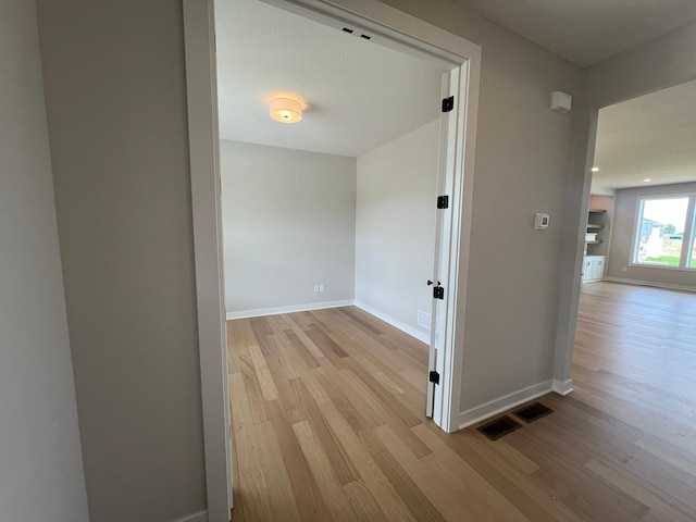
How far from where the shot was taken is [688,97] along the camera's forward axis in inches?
91.5

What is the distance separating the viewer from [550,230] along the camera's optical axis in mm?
2064

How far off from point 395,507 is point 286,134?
146 inches

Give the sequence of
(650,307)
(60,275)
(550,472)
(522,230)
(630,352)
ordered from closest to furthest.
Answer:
(60,275) → (550,472) → (522,230) → (630,352) → (650,307)

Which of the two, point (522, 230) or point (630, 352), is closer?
point (522, 230)

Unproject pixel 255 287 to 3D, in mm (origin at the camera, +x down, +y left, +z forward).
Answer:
(407, 1420, 4125)

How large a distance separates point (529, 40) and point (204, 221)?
2.25 metres

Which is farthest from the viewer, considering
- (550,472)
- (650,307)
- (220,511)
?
(650,307)

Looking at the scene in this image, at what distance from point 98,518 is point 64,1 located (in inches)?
70.8

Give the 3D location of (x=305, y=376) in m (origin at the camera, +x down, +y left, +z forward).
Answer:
(1.05, 0.39, 2.46)

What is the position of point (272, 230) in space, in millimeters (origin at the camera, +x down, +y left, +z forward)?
(-476, 1161, 4148)

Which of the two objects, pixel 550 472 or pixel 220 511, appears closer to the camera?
pixel 220 511

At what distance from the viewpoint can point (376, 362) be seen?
274 cm

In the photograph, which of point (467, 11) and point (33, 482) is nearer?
point (33, 482)

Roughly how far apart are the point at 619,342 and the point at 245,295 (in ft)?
16.3

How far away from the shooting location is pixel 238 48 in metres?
1.79

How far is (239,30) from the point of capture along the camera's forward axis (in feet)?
5.38

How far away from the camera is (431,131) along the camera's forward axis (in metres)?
2.99

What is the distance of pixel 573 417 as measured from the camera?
197 cm

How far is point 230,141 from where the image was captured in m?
3.76

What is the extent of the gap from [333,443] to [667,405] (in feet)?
8.49

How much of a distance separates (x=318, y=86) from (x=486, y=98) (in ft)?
4.40

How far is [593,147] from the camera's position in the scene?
2068 mm
